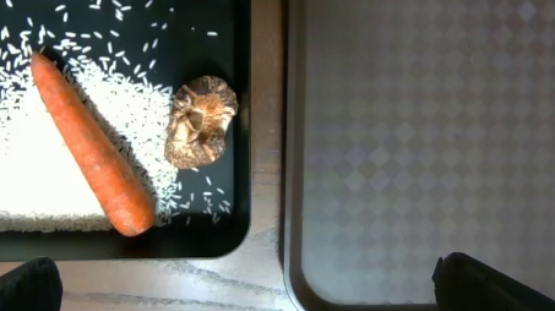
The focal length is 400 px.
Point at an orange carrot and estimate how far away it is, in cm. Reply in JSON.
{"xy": [121, 196], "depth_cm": 25.3}
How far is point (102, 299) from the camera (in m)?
0.286
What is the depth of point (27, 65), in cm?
27.2
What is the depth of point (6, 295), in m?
0.075
